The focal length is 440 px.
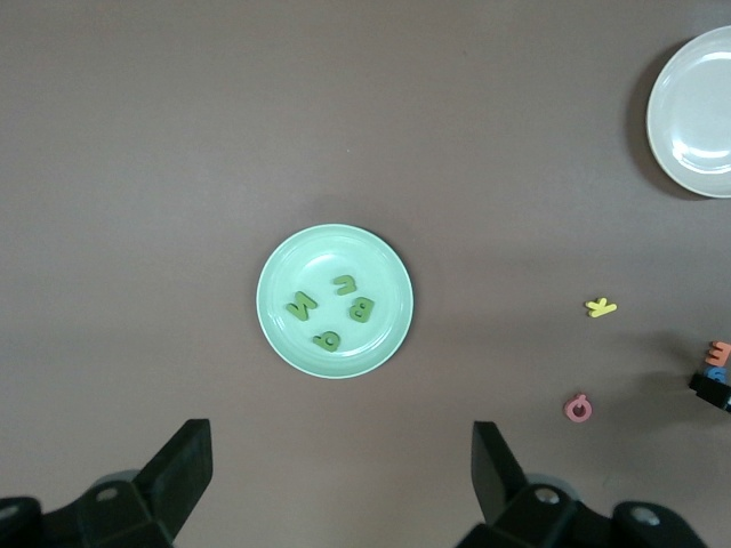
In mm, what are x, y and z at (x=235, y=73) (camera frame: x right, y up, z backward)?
(-169, 260, -558)

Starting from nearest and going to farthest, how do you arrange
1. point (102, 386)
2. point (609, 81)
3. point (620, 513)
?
1. point (620, 513)
2. point (609, 81)
3. point (102, 386)

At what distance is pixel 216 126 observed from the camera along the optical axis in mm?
566

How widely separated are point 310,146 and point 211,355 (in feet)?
1.017

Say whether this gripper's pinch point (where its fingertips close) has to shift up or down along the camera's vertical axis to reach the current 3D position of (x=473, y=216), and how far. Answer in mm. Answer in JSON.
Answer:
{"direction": "up", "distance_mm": 143}

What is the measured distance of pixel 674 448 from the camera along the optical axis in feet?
1.972

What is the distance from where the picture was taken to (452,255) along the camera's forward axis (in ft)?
1.893

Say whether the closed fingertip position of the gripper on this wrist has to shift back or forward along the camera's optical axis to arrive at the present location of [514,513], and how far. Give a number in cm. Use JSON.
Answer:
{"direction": "back", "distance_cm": 6.6}

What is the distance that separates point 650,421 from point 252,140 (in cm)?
65.0

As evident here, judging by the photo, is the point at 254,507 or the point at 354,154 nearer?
the point at 354,154

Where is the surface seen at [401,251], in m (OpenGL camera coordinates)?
(0.042, 0.035, -0.578)

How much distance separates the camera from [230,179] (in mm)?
574

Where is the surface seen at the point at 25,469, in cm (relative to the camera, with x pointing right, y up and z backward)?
(-49.3, -27.4, -63.1)

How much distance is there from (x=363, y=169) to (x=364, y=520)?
487mm

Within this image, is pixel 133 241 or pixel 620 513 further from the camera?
pixel 133 241

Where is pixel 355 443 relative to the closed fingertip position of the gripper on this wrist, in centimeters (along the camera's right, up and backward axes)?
(-0.8, -16.6, -44.9)

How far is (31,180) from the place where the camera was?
0.581 m

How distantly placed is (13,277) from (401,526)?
2.097ft

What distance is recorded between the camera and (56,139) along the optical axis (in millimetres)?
574

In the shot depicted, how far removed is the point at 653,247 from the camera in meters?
0.569

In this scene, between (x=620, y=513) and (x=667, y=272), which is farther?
(x=667, y=272)

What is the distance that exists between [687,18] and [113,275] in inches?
31.40

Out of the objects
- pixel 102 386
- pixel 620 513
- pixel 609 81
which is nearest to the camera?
pixel 620 513

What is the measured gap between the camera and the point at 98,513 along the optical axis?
0.097 metres

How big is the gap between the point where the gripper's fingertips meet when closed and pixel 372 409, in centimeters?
45.7

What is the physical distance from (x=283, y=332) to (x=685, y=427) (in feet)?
1.836

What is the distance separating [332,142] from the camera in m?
0.564
